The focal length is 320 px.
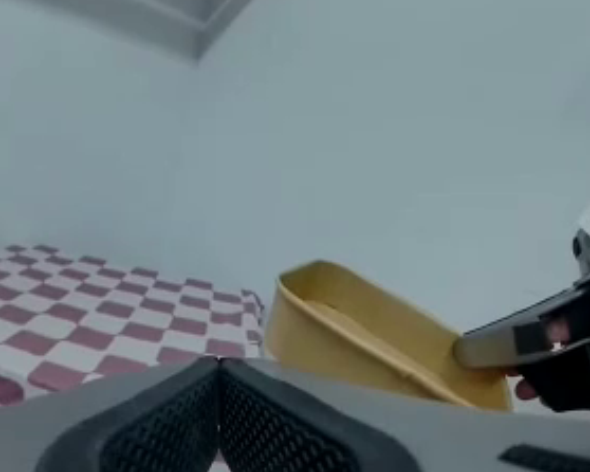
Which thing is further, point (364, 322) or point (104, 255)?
point (104, 255)

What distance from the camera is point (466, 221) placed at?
721 mm

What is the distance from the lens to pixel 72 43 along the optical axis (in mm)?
796

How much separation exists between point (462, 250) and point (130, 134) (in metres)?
1.15

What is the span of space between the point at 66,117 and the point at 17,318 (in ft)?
2.44

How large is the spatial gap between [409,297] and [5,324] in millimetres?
882

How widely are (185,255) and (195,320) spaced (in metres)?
0.59

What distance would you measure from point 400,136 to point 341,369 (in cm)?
74.0

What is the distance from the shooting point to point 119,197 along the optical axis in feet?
3.65

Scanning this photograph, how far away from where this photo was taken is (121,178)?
3.611 ft

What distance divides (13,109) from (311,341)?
1.13m

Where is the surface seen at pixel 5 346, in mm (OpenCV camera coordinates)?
(-471, 205, 389)

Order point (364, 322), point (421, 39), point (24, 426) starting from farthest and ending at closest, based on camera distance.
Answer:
1. point (421, 39)
2. point (364, 322)
3. point (24, 426)

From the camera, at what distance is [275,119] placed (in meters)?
1.00

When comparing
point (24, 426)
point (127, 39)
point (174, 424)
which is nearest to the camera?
point (24, 426)

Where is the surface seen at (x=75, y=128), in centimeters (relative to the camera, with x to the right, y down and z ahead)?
(-75.6, -37.5, 89.8)

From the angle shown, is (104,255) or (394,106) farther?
(104,255)

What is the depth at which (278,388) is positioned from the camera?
0.301 feet

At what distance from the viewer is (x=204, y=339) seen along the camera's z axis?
653 millimetres

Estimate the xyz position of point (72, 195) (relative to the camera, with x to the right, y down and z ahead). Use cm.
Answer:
(-78.8, -13.5, 95.6)

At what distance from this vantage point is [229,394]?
99 millimetres

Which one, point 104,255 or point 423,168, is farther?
point 104,255

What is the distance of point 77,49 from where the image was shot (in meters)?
0.81
